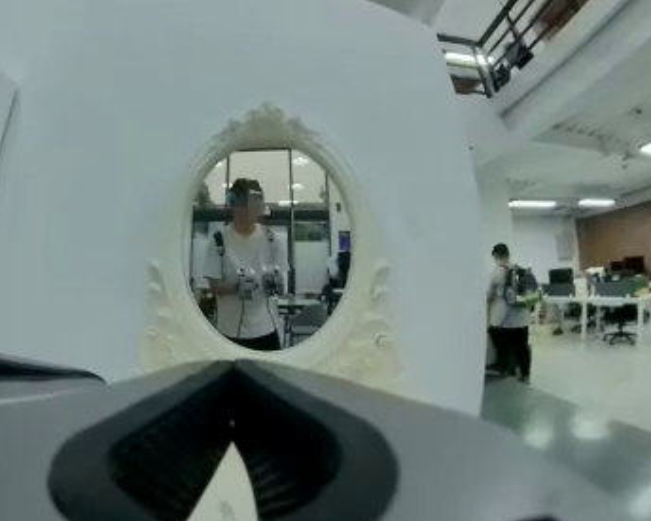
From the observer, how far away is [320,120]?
29.20 inches

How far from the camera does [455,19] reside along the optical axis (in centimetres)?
318.4

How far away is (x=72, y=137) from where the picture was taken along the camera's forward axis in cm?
61.0

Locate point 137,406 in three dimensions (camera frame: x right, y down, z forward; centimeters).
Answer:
(-4.6, 4.1, 6.1)

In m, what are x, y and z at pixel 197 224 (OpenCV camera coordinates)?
(-0.334, -0.091, 0.697)

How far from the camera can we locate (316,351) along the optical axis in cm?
70.3

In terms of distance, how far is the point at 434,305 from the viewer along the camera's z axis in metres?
0.81

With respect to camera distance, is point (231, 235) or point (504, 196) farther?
point (504, 196)

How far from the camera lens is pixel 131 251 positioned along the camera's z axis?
64.5 cm

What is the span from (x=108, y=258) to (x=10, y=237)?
16.85 inches

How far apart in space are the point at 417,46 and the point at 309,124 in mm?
560

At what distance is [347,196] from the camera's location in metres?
0.74

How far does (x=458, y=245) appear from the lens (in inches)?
33.35

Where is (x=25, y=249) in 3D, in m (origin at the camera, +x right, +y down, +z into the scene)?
(-0.918, 0.001, 0.579)

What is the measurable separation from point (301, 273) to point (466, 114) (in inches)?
114.99

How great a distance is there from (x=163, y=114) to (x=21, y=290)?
0.74 meters

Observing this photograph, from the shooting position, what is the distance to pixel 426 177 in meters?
0.83

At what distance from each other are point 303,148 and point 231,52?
41.0 cm

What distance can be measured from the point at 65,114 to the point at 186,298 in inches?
30.03

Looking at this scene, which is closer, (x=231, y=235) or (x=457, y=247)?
(x=231, y=235)

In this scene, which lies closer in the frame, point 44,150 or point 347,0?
point 44,150
